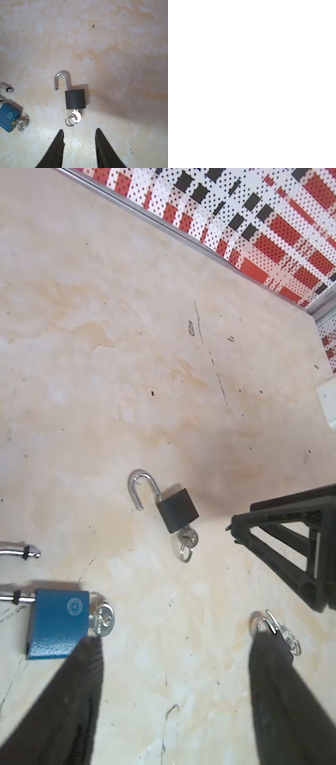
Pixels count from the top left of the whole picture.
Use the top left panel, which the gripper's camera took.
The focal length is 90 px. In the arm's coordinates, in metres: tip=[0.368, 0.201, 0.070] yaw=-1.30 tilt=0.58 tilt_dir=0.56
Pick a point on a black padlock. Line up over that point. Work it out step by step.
Black padlock: pixel (75, 99)
Where the gripper would land: (84, 118)
Offset right in the image ~ -0.013 m
Offset up in the image ~ 0.029 m
Image right, in the arm's axes = (cos(yaw), sin(yaw)) = (cos(-1.30), sin(-1.30)) = (0.267, -0.964)
Image up, in the arm's axes = (-sin(yaw), cos(yaw)) = (0.964, 0.267)
Move = offset right * image right + offset up * image up = -0.013 * (0.267, -0.964) + 0.029 * (0.964, 0.267) = (0.024, 0.020) m
Target = tip + move = (0.368, 0.201) + (0.024, 0.020) = (0.392, 0.221) m
Length of the move = sqrt(0.024**2 + 0.020**2) = 0.031 m
Lined up already (within 0.02 m)? 0.031 >= 0.02, so no
